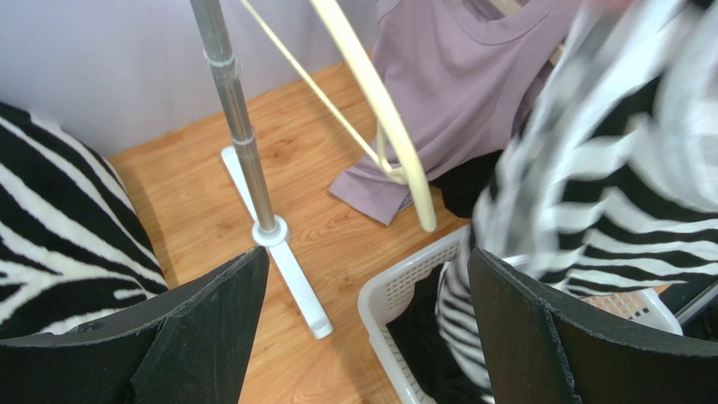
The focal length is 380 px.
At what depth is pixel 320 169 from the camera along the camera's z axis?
0.701 meters

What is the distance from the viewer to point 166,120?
71.6 cm

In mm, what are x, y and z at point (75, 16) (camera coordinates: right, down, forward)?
(-377, -247, 521)

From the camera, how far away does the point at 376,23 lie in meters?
0.806

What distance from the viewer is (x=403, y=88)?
57.3 centimetres

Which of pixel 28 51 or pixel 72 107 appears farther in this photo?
pixel 72 107

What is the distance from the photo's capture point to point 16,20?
49.4cm

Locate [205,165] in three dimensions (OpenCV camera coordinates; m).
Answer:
(-0.277, -0.066, 0.704)

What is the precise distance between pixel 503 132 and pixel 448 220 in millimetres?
248

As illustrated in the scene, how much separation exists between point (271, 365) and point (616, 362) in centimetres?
54.8

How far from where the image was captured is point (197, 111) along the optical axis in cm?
73.9

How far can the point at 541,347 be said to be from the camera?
0.277ft

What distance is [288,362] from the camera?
541mm

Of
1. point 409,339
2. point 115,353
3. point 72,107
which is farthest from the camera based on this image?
point 72,107

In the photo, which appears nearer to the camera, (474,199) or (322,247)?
(474,199)

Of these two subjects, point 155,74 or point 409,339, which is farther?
point 155,74

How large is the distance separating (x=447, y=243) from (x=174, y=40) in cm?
52.5

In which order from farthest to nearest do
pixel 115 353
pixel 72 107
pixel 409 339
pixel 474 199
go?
1. pixel 72 107
2. pixel 474 199
3. pixel 409 339
4. pixel 115 353

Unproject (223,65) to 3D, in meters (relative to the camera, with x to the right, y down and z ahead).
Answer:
(-0.112, -0.114, 0.323)

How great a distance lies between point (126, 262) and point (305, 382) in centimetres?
28.3

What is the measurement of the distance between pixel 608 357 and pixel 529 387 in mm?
36

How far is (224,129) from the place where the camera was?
744 millimetres

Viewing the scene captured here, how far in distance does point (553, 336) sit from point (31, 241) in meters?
0.500
